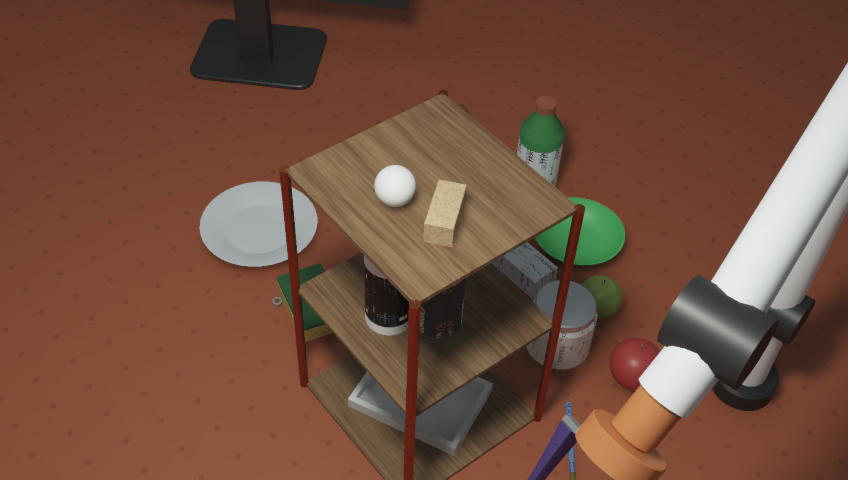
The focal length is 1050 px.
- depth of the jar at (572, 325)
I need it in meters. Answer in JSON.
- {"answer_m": 1.38}
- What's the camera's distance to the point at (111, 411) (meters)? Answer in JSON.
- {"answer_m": 1.38}
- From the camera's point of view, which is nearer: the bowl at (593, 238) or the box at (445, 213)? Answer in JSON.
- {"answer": "box"}
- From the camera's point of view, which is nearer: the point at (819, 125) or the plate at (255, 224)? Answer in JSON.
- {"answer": "point at (819, 125)"}
